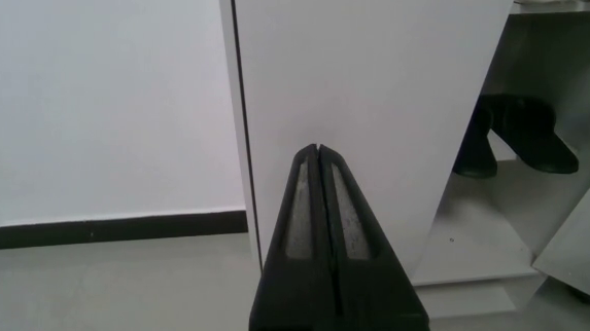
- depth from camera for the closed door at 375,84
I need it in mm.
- Roughly 334 millimeters.
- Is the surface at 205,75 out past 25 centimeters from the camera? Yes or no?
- Yes.
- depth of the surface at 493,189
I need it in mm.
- Roughly 730 millimeters.
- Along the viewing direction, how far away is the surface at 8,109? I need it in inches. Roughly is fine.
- Roughly 24 inches.
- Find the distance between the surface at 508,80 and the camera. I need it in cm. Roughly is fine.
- Roughly 66 centimeters.
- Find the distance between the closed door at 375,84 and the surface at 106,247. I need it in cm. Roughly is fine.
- Roughly 77 centimeters.
